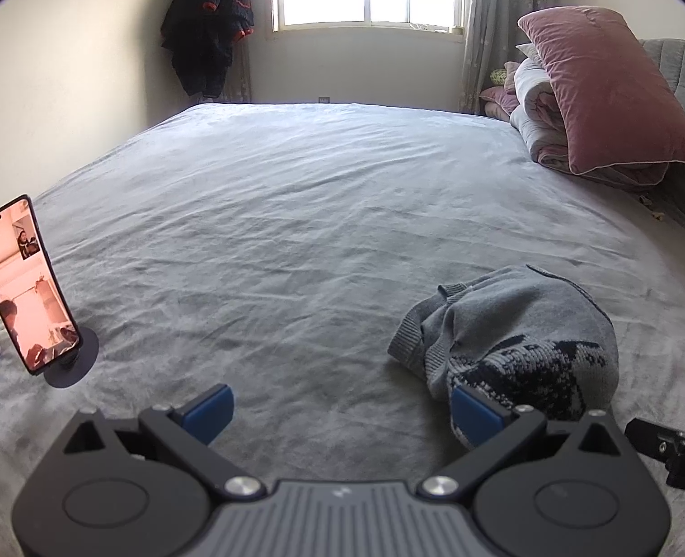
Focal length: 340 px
[INFO] the grey bed sheet seen at (300,206)/the dark jacket seen at (209,39) farther from lens: The dark jacket.
[INFO] sensor-to-point (126,252) distance: 44.8 cm.
[INFO] farther from camera (point (80,233) vs point (270,63)): Point (270,63).
[INFO] closest to lens, point (229,119) or point (453,57): Point (229,119).
[INFO] distance the grey bed sheet seen at (300,206) to the dark jacket seen at (209,39): 218.9 cm.
[INFO] camera range to point (351,476): 20.6 cm.
[INFO] point (109,257) / point (126,252) distance: 3.1 cm.
[INFO] point (109,257) camera range: 44.0 cm.
